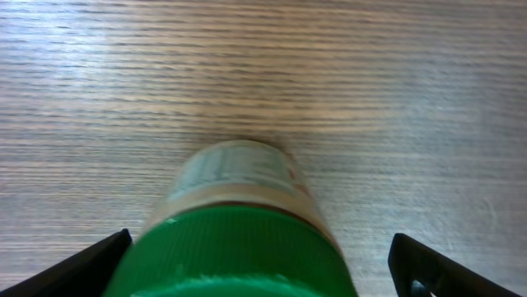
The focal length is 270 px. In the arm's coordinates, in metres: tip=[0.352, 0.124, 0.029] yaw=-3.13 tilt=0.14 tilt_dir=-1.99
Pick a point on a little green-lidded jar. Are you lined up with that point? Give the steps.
Little green-lidded jar: pixel (239, 186)
Going straight down, the gripper lands at: (256, 194)
Gap right in the picture ≈ -0.007 m
Gap up in the picture ≈ 0.027 m
Picture right, in the arm's axes = (cos(yaw), sin(yaw)) = (cos(-3.13), sin(-3.13)) = (-1.000, -0.012)
Picture up, in the arm's axes = (-sin(yaw), cos(yaw)) = (0.012, -1.000)
Move = gap right × picture right + gap up × picture up = -0.007 × (-1.000, -0.012) + 0.027 × (0.012, -1.000) = (0.007, -0.027) m
Target = tip + move = (0.352, 0.124) + (0.007, -0.027) = (0.359, 0.097) m
Length of the move = √(0.007² + (-0.027)²) = 0.028 m
Lined up (within 0.02 m)? 0.028 ≥ 0.02, so no
